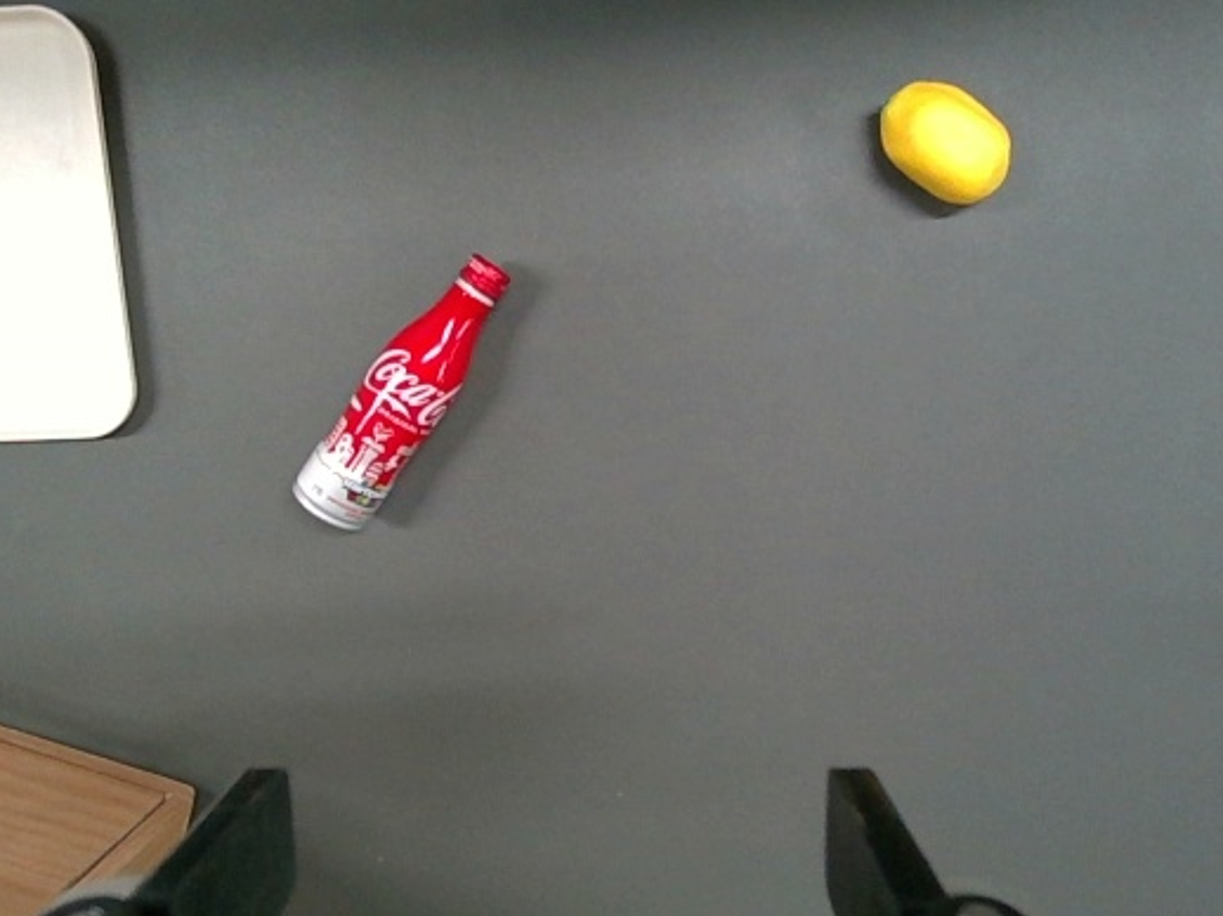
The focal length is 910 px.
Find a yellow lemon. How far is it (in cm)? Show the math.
Pixel: (943, 140)
Endpoints: (891, 97), (1000, 184)
Size in pixels = √((1000 − 891)² + (184 − 97)²) = 139 px
True size ≈ 8.4 cm
Depth = focal length × true size ÷ size in pixels = 910 × 8.4 ÷ 139 = 55.0 cm
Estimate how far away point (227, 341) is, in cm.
60.1
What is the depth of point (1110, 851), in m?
0.651
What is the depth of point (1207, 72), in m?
0.559
